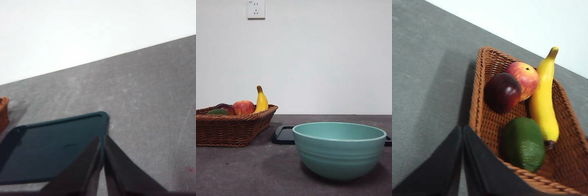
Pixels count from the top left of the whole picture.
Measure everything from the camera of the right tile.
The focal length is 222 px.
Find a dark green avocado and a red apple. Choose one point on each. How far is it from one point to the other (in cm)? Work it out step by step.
Dark green avocado: pixel (523, 143), depth ≈ 28.8 cm
Red apple: pixel (523, 79), depth ≈ 40.8 cm
Offset across the image ≈ 9.0 cm
Depth offset = 40.8 − 28.8 = 12.0 cm
Straight-line distance = √(offset across the image² + depth offset²) = √(9.0² + 12.0²) = 15.0 cm
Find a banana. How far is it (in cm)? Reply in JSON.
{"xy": [543, 103], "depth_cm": 40.9}
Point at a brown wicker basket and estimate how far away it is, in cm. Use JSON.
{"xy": [576, 167], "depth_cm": 32.4}
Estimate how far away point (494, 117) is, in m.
0.380
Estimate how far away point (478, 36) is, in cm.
67.5
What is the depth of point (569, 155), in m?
0.344
